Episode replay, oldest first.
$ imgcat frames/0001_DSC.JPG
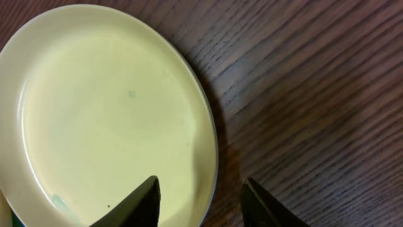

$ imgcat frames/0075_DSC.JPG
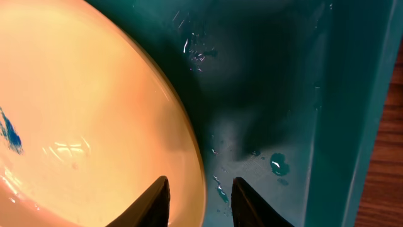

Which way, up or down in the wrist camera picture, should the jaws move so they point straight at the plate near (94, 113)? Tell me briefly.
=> Go up.
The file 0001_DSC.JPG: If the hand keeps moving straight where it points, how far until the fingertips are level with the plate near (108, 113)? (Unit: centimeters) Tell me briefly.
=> About 6.5 cm, forward only.
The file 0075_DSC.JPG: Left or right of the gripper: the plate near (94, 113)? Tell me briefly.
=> Confirmed: left.
